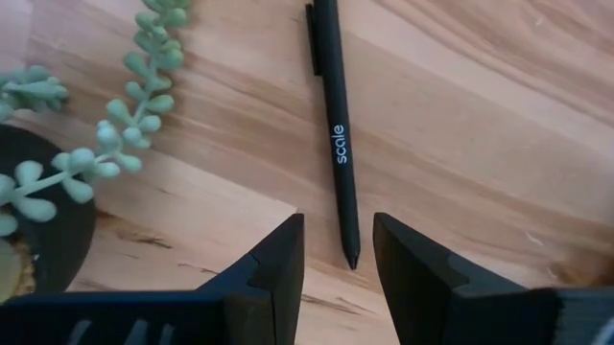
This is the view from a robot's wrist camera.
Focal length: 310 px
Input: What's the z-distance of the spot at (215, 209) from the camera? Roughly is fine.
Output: Around 17 centimetres.
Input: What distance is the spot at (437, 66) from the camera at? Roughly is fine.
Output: Around 15 centimetres.
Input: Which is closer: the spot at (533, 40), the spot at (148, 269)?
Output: The spot at (533, 40).
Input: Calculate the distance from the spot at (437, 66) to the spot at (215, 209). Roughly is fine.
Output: Around 13 centimetres.
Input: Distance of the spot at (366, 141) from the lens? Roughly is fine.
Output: Around 15 centimetres.
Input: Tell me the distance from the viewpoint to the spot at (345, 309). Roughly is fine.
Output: Around 19 centimetres.
